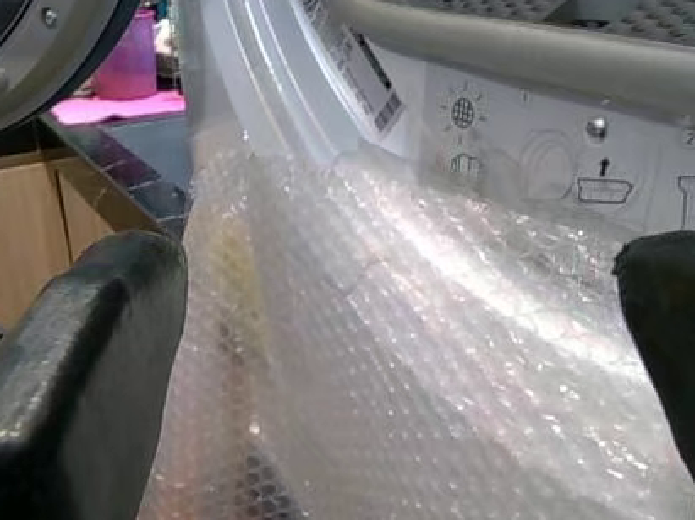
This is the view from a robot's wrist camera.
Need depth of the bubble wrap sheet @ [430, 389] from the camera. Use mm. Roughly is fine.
209 millimetres.
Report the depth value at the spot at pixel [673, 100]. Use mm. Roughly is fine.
149 millimetres.
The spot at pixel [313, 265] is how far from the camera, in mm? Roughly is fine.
256 millimetres.
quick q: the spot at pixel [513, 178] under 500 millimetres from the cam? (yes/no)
Yes.
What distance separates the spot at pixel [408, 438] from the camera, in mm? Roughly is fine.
225 millimetres.
